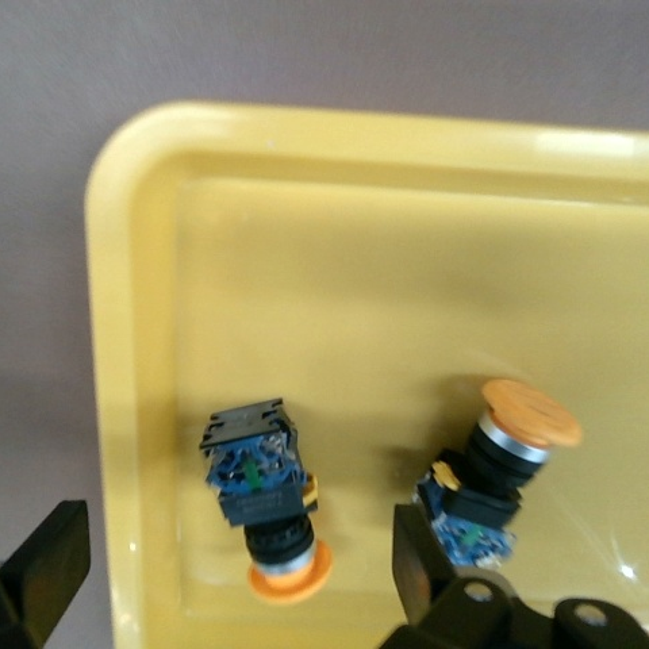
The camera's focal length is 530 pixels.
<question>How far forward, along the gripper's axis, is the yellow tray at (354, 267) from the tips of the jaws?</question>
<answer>About 5.0 cm.</answer>
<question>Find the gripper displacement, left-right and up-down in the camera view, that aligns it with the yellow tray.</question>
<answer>That's 4.0 cm to the right and 7.8 cm up.</answer>
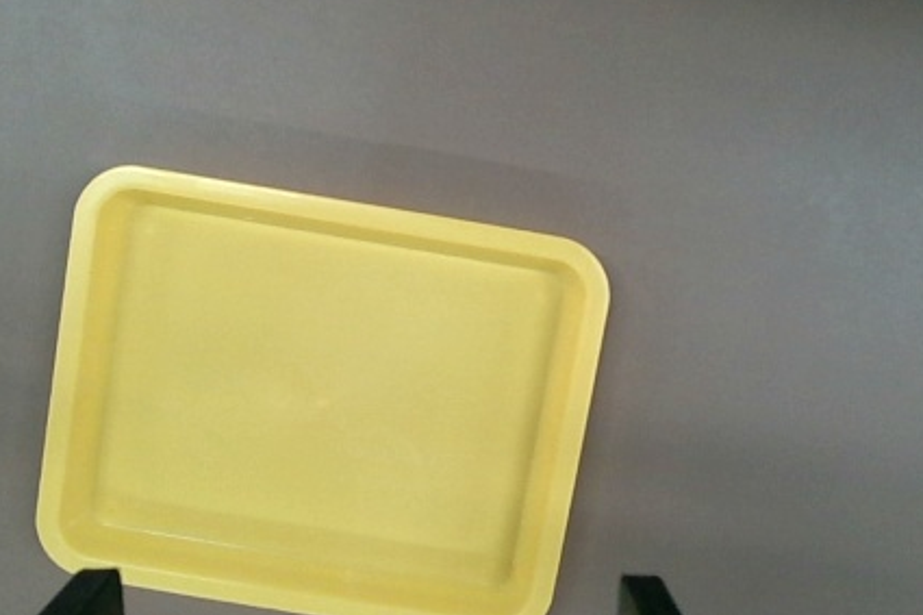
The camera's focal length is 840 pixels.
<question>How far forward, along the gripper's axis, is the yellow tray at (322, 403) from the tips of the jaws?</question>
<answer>About 38.3 cm.</answer>
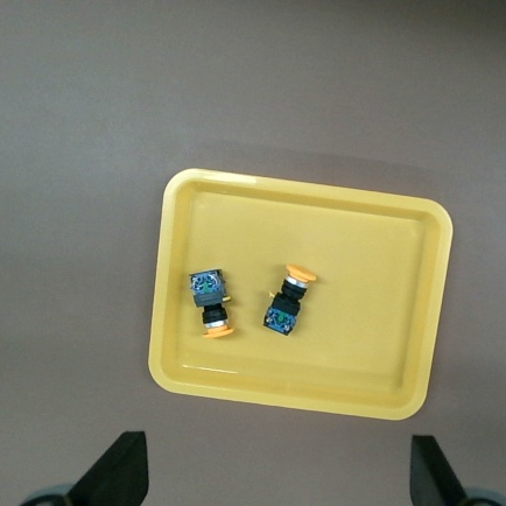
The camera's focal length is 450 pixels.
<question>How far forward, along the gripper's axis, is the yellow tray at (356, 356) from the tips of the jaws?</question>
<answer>About 38.8 cm.</answer>
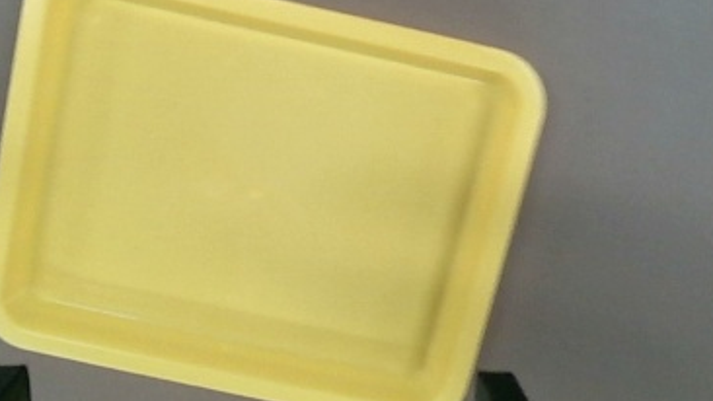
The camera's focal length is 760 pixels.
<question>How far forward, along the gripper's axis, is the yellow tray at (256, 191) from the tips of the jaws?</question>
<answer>About 34.8 cm.</answer>
